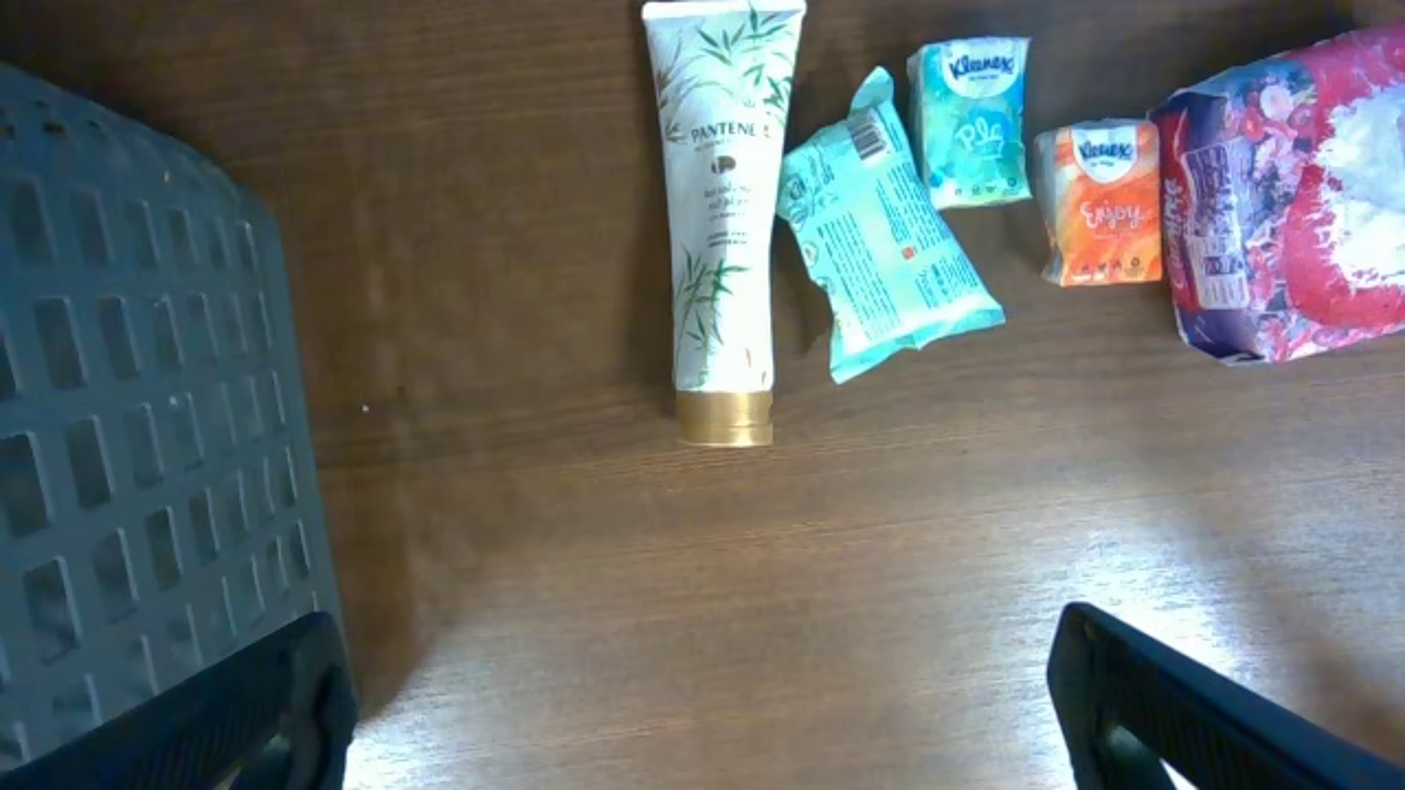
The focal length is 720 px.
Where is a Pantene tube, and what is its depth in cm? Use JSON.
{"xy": [725, 42], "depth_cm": 32.8}
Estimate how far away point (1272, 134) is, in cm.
30.3
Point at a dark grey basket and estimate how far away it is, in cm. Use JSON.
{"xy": [163, 529], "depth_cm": 24.2}
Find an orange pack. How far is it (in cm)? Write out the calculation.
Location: (1100, 174)
Edges: (1096, 124), (1101, 284)
Span in pixels = √((1101 − 1096)² + (284 − 124)²) = 160 px
Physical span ≈ 7.4 cm
Depth = focal length × physical span / span in pixels = 720 × 7.4 / 160 = 33.3 cm
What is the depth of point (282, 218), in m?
0.36
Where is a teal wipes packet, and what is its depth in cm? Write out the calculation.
Location: (881, 251)
Edges: (835, 125), (919, 347)
Span in pixels = √((919 − 835)² + (347 − 125)²) = 237 px
Physical span ≈ 11.1 cm
Depth = focal length × physical span / span in pixels = 720 × 11.1 / 237 = 33.7 cm
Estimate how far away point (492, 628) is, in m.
0.40
